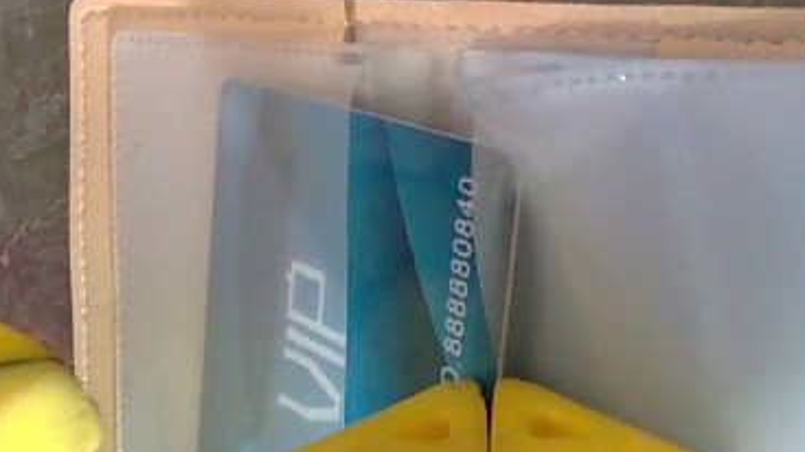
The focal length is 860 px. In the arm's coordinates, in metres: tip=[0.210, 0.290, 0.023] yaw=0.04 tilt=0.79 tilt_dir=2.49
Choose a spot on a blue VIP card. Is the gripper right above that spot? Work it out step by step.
Blue VIP card: at (310, 244)
Going straight down, the gripper lands at: (528, 413)
Offset right in the image ≈ -0.033 m
Offset up in the image ≈ 0.017 m
Image right, in the arm's axes = (cos(yaw), sin(yaw)) = (cos(0.04), sin(0.04)) = (0.999, 0.040)
Image up, in the arm's axes = (-sin(yaw), cos(yaw)) = (-0.040, 0.999)
Move = offset right × image right + offset up × image up = -0.033 × (0.999, 0.040) + 0.017 × (-0.040, 0.999) = (-0.034, 0.016) m
New position = tip + move = (0.210, 0.290) + (-0.034, 0.016) = (0.176, 0.306) m
Distance to move = √((-0.034)² + 0.016²) = 0.038 m
Lined up (within 0.02 m)? 0.038 ≥ 0.02, so no
